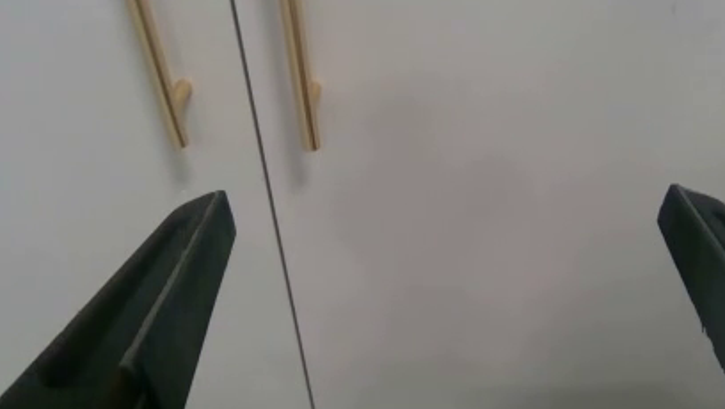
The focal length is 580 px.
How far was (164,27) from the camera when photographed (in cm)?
33.5

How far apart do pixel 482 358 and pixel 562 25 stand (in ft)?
0.941

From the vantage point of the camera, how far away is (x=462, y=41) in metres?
0.320

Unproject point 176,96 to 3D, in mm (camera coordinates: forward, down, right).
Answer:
(355, -63, -109)

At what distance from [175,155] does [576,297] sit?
0.305 meters

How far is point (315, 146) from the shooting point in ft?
1.181

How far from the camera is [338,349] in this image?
49.6 cm

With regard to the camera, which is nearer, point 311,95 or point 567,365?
point 311,95

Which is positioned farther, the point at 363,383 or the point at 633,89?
the point at 363,383

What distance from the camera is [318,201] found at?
399 mm

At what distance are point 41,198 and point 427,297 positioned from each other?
0.285m

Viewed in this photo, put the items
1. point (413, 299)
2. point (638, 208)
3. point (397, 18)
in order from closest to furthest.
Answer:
point (397, 18), point (638, 208), point (413, 299)

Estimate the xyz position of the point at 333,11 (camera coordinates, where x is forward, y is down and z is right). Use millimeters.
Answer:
(319, -103, -15)

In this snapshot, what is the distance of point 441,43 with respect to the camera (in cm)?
32.2

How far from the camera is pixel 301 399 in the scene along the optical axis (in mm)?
548

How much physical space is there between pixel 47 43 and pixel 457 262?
29.1cm

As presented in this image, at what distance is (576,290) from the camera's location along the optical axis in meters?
0.425

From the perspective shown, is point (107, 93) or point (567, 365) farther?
point (567, 365)

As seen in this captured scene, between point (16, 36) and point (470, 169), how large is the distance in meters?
0.275

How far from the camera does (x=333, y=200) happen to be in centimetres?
39.7

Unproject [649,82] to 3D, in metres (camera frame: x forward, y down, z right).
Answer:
(0.322, -0.069, 0.163)

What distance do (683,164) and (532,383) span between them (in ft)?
0.790

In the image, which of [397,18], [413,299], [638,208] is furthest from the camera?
[413,299]
